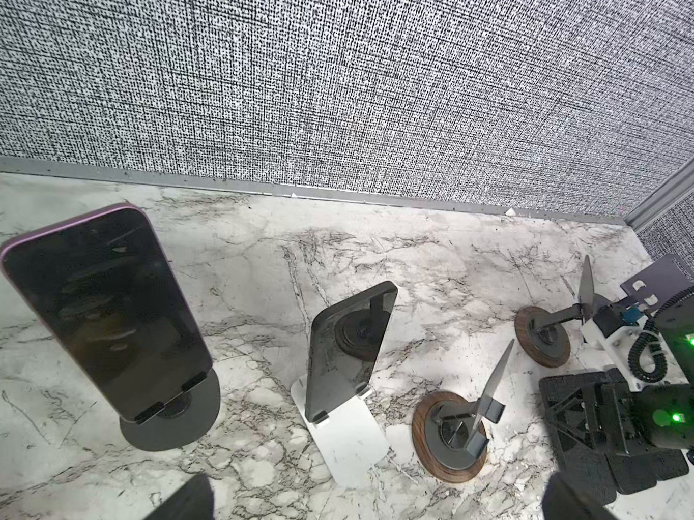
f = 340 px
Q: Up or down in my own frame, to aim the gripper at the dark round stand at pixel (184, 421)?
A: down
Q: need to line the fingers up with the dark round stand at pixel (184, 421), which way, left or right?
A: left
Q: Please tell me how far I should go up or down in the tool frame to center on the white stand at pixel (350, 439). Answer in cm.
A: down: 19.3
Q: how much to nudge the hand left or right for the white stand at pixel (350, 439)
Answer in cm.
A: left: 2.4
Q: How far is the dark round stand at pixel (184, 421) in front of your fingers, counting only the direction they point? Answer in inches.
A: 7.0
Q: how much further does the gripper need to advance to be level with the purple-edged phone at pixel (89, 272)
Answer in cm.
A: 12.5
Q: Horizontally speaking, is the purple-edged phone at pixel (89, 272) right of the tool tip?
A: No.
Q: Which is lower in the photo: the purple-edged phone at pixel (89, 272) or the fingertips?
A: The fingertips.
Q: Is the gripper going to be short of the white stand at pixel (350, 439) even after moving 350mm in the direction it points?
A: No.
